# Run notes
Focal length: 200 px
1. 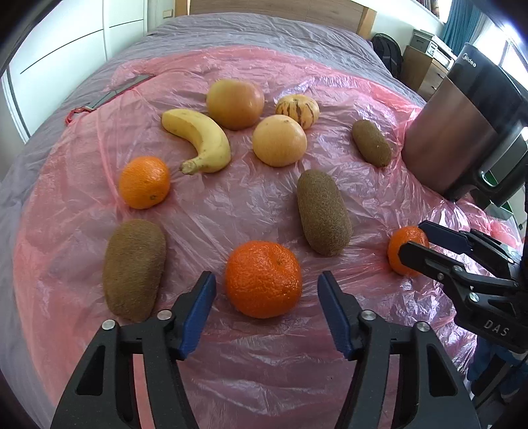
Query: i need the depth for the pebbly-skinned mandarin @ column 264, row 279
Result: Estimated at 10.2 cm.
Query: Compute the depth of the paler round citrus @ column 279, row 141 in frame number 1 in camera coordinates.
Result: Around 16.7 cm.
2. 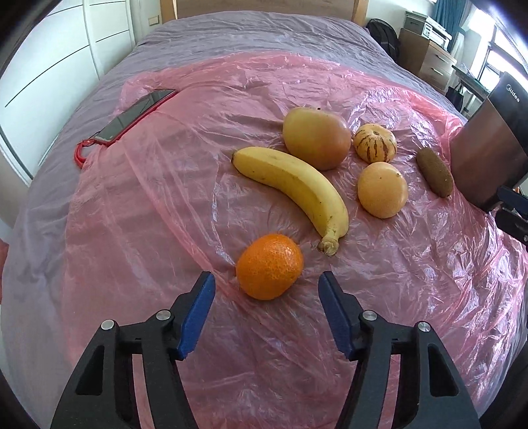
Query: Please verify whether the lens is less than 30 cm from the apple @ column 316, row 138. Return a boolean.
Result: True
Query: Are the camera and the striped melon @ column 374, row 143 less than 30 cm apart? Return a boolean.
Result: True
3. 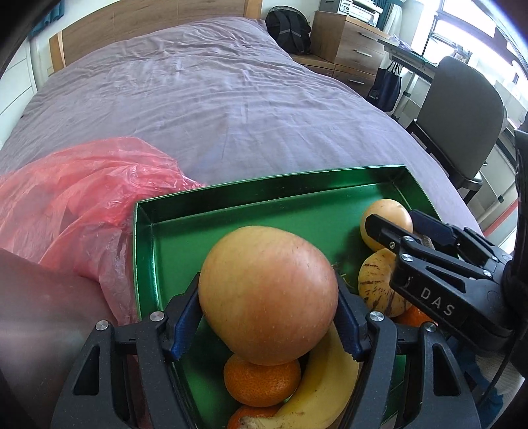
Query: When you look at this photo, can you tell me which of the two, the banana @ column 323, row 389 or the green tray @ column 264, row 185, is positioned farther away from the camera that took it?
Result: Farther: the green tray
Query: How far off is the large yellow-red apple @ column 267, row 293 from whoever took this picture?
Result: Maybe 7.3 cm.
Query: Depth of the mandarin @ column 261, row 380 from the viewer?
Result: Its depth is about 7.9 cm.
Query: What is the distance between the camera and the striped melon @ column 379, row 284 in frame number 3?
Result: Approximately 12.1 cm.
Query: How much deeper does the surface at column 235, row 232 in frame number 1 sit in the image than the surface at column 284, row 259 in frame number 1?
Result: The gap is 2.5 cm.
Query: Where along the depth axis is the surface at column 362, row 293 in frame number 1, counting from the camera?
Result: Somewhere near 12.1 cm.
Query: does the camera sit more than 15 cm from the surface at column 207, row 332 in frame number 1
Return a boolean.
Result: False
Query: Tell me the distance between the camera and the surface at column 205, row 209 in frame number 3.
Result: It's about 17.1 cm away.
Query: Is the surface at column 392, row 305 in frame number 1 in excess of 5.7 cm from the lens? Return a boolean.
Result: True
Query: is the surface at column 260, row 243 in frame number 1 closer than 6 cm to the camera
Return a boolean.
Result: False
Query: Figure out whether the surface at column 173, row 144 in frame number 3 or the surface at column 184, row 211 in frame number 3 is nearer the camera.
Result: The closer one is the surface at column 184, row 211 in frame number 3.
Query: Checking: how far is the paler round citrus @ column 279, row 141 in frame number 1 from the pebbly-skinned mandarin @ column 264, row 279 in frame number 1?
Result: roughly 12.0 cm
